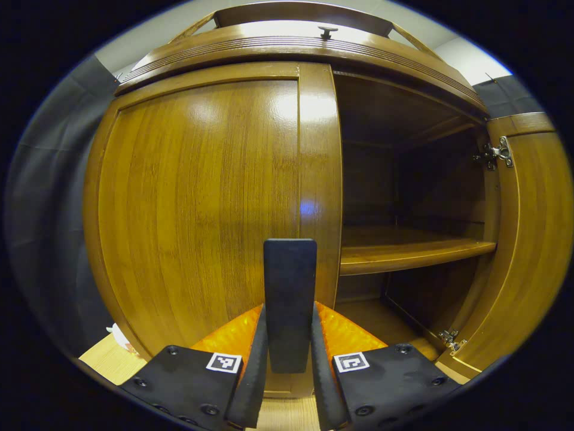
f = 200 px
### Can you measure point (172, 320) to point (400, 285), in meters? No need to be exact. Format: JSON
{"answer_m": 0.53}

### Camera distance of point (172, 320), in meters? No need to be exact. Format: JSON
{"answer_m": 0.13}

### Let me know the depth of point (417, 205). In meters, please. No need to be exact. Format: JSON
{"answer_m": 0.40}

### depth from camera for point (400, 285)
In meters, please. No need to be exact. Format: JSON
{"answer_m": 0.43}

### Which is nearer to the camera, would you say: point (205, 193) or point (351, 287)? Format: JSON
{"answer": "point (205, 193)"}

